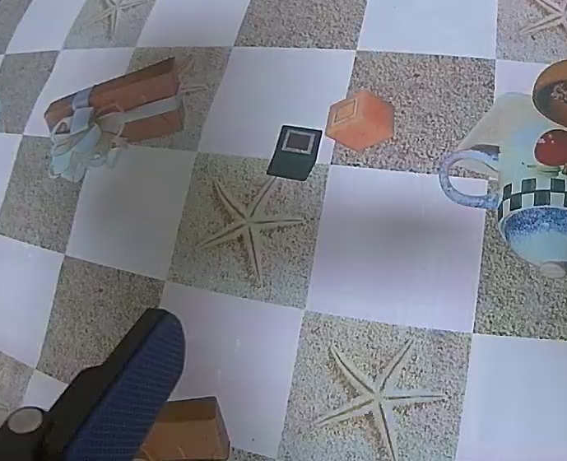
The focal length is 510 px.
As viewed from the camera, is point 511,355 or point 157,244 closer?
point 511,355

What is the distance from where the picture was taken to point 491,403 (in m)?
0.171

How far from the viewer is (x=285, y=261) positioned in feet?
0.697

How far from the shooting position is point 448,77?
0.213 meters

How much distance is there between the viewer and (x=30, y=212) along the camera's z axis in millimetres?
266

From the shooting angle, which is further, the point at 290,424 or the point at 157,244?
the point at 157,244

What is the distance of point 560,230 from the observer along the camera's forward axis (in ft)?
0.588

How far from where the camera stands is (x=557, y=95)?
195 mm

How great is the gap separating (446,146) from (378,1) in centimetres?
9.1

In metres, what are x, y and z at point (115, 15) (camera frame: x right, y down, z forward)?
(-0.114, -0.132, 0.293)

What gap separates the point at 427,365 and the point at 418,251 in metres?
0.046

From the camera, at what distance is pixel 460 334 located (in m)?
0.182

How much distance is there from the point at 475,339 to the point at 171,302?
0.130 m

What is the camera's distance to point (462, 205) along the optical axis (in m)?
0.195

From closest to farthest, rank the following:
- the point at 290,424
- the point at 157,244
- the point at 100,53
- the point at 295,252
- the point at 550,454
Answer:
the point at 550,454
the point at 290,424
the point at 295,252
the point at 157,244
the point at 100,53

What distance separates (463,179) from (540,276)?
5.1cm

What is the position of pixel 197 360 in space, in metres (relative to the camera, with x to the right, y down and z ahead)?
(-0.038, 0.056, 0.212)

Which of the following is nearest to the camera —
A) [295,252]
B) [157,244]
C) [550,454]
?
[550,454]

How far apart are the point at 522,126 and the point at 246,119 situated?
128mm

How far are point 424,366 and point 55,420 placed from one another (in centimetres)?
14.1

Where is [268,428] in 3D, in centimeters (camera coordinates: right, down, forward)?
(-0.9, 7.9, 19.3)

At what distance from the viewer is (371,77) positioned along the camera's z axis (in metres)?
0.224

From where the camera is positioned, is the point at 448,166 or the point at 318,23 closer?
the point at 448,166
